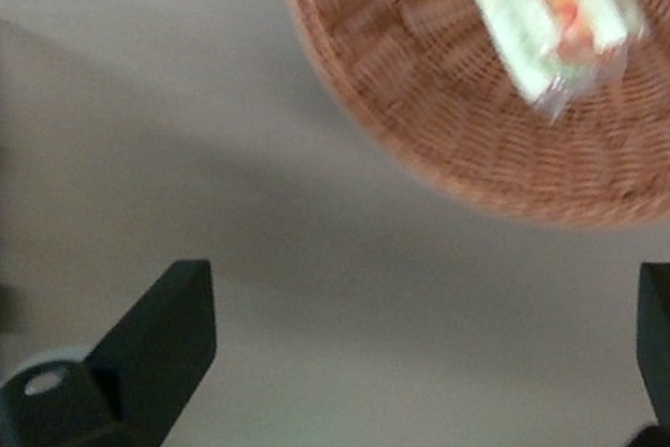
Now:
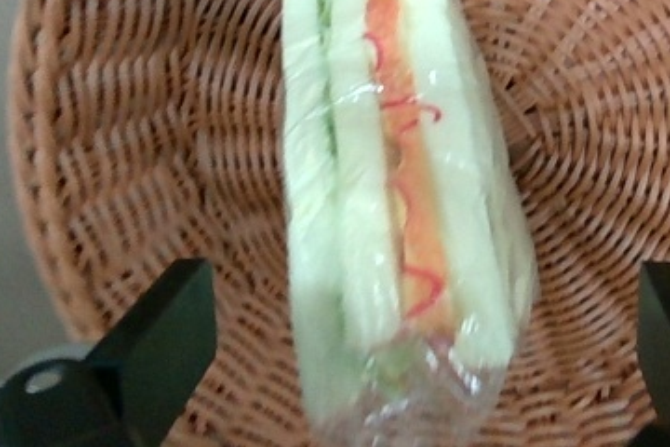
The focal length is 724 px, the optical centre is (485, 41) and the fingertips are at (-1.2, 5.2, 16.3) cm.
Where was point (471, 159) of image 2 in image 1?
out of view
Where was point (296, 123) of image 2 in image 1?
out of view
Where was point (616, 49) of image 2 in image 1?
out of view
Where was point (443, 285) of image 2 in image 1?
[577, 10]
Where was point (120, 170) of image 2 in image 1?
[364, 43]
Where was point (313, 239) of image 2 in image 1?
[499, 13]
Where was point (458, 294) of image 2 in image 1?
[586, 10]
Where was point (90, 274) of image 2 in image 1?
[372, 107]
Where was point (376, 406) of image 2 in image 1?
[561, 80]
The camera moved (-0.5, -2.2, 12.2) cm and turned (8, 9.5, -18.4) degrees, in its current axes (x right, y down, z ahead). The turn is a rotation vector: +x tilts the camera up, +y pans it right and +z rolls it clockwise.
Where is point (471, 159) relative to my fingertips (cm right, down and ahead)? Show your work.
Same point in image 1: out of view, so can't triangulate
Depth by eye ≈ 17.4 cm
Right of the camera = (x - centre x) * depth / focal length = (471 - 485) * 17.4 / 724 = -0.3 cm
Down from the camera = (y - centre y) * depth / focal length = (159 - 41) * 17.4 / 724 = 2.8 cm
Offset = (right, down, depth) - fingertips = (-0.3, 2.8, 17.4) - (-1.2, 5.2, 16.3) = (0.9, -2.4, 1.1) cm
Between the fingers? no
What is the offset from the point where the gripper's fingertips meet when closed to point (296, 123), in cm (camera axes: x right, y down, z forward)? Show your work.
Same point in image 1: out of view, so can't triangulate
Depth by eye ≈ 18.8 cm
Right of the camera = (x - centre x) * depth / focal length = (296 - 485) * 18.8 / 724 = -4.9 cm
Down from the camera = (y - centre y) * depth / focal length = (123 - 41) * 18.8 / 724 = 2.1 cm
Offset = (right, down, depth) - fingertips = (-4.9, 2.1, 18.8) - (-1.2, 5.2, 16.3) = (-3.7, -3.1, 2.5) cm
Between the fingers? no
